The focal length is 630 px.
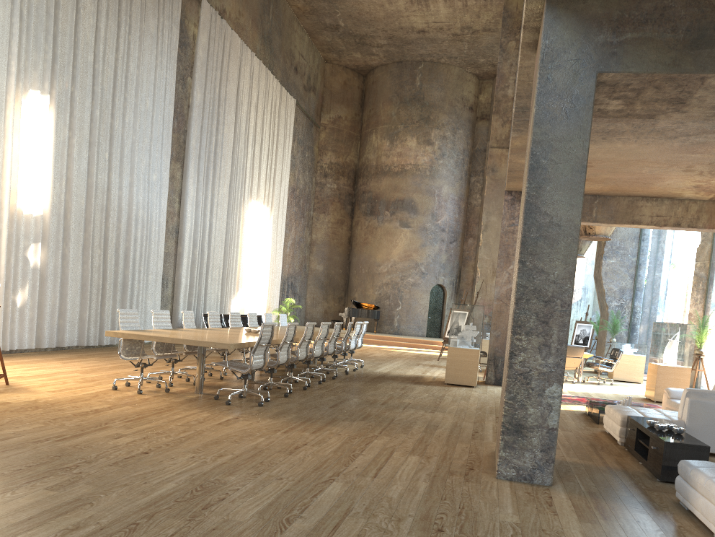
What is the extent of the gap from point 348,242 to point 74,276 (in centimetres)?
1755

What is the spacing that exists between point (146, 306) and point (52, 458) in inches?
415

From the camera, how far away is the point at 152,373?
8762mm

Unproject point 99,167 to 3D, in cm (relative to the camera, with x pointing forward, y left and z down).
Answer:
(1282, 506, -196)

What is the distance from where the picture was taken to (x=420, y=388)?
35.6 ft

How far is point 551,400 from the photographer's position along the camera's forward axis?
196 inches

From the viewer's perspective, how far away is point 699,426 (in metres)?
6.84

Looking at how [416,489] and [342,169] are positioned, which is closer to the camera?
[416,489]

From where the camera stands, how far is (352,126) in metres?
28.9

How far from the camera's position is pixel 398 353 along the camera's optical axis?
19827mm

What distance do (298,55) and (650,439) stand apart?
21650 mm

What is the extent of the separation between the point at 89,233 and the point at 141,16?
490 centimetres

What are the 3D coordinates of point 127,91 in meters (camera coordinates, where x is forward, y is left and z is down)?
(13.66, 4.75, -3.61)

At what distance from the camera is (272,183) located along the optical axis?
73.3 feet

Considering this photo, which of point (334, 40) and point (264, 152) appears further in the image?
point (334, 40)

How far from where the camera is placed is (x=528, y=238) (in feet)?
16.8

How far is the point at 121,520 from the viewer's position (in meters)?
3.38

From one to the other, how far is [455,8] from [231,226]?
35.3 feet

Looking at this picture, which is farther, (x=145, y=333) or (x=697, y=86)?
(x=145, y=333)

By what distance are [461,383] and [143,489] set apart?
8520mm

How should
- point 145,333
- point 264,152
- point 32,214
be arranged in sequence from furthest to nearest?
point 264,152
point 32,214
point 145,333

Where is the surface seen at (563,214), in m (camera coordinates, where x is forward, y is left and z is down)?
(5.09, -1.63, -0.42)

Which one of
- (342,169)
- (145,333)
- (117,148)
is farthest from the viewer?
(342,169)
